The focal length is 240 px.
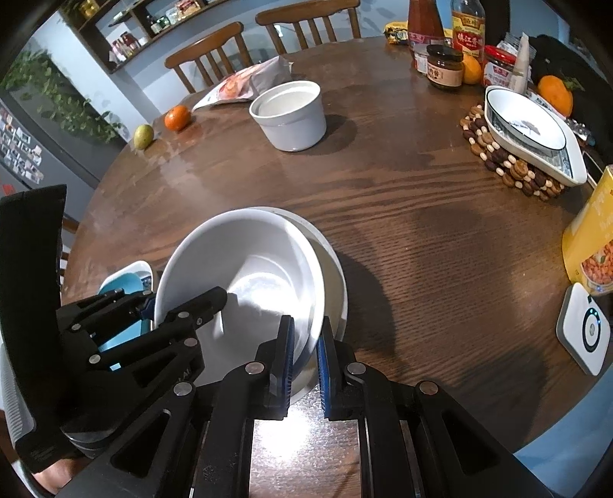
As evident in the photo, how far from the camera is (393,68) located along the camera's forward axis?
307mm

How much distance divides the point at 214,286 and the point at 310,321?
0.094 metres

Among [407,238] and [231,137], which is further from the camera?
[231,137]

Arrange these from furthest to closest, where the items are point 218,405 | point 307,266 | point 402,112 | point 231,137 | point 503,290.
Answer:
1. point 231,137
2. point 402,112
3. point 503,290
4. point 307,266
5. point 218,405

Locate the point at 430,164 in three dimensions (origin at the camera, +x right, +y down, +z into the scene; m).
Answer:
(0.133, -0.102, 0.208)

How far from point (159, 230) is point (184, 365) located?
0.865 ft

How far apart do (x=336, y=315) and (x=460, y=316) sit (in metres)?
0.107

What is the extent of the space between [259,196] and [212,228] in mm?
111

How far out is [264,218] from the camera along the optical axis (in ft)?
0.460

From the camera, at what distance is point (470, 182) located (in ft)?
0.617

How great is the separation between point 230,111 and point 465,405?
21.17 inches

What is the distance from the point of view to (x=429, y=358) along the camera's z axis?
0.481 ft

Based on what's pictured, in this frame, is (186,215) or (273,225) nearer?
(273,225)

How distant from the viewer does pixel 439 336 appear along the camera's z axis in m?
0.151

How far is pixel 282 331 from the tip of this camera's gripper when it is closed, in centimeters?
2.8

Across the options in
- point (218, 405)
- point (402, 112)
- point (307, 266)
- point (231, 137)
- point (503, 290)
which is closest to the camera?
point (218, 405)

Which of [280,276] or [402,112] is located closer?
[280,276]

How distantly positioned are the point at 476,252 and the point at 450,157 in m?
0.115

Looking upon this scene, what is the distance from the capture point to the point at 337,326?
0.125 metres

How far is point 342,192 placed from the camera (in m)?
0.223

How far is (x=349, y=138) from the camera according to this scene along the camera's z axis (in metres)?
0.251

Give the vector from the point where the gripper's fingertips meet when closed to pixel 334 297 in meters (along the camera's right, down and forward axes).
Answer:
(0.016, -0.016, 0.002)

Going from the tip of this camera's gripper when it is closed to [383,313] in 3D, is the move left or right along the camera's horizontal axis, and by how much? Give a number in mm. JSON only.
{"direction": "right", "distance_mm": 59}

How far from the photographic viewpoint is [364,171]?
22.6 cm

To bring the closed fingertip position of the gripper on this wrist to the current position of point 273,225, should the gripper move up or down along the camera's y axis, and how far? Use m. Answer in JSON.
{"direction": "up", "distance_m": 0.058}

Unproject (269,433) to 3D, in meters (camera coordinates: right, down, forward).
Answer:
(-0.029, 0.141, 0.154)

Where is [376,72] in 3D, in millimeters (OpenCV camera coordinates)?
(130, -343, 310)
